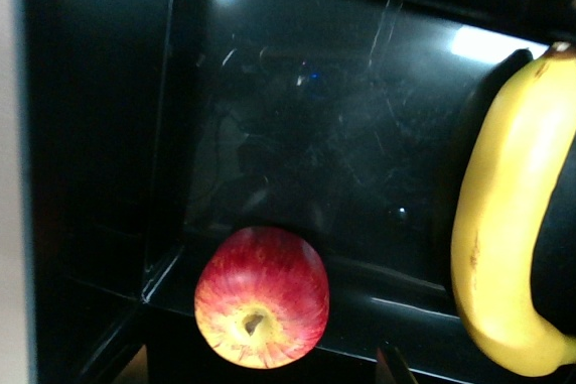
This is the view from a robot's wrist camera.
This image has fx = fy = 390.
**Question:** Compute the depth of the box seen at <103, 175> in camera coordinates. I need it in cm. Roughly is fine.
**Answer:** 18 centimetres

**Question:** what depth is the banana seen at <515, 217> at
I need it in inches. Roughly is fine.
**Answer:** 7 inches

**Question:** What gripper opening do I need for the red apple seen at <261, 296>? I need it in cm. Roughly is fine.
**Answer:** 7 centimetres

